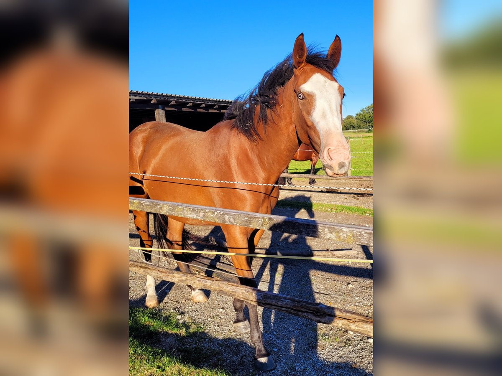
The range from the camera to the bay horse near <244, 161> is 2625 millimetres.
